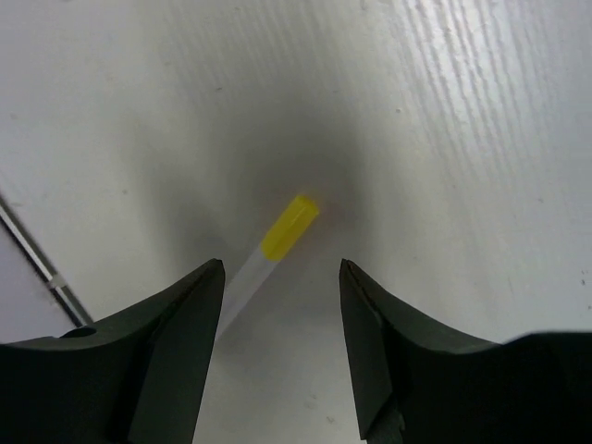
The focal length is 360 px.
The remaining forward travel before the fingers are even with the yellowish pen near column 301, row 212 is 2cm.
